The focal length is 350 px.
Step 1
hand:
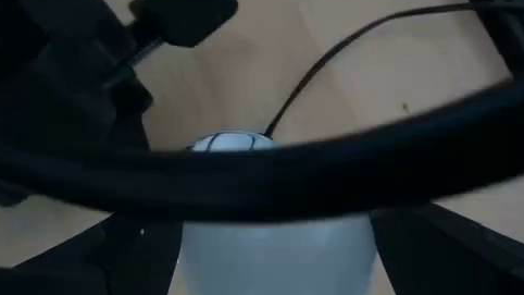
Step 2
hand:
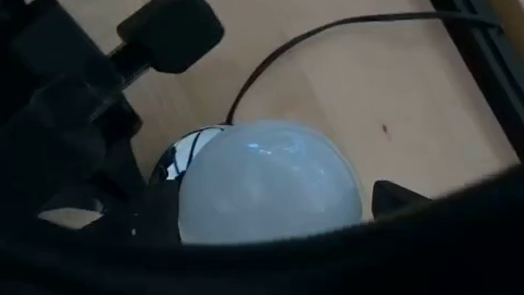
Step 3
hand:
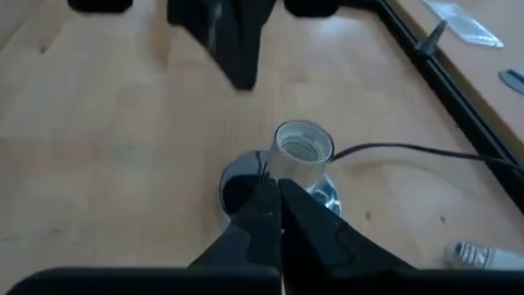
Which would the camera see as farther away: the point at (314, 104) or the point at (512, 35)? The point at (512, 35).
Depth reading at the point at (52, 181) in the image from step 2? About 0.106 meters.
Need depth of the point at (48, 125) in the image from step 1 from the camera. About 0.102 meters.
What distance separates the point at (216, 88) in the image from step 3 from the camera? About 0.375 meters.
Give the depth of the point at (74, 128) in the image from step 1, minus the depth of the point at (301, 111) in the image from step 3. -0.270 meters.
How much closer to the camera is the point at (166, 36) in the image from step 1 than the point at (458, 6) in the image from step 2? 0.112 meters.
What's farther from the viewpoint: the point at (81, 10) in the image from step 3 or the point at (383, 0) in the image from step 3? The point at (383, 0) in the image from step 3.
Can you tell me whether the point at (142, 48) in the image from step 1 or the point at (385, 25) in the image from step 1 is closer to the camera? The point at (142, 48) in the image from step 1.
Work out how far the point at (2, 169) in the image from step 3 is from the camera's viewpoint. About 0.254 meters.
